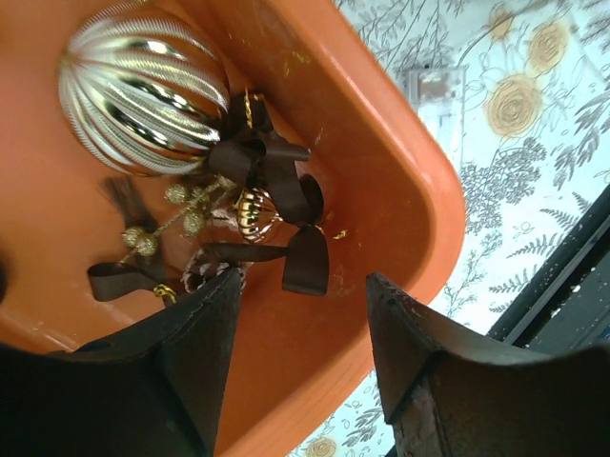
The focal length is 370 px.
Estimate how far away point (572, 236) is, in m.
0.295
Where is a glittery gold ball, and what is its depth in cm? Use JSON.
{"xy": [132, 233], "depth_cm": 22.3}
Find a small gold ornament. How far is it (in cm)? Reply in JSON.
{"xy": [259, 219], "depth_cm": 21.4}
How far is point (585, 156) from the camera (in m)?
0.273
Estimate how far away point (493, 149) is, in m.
0.260
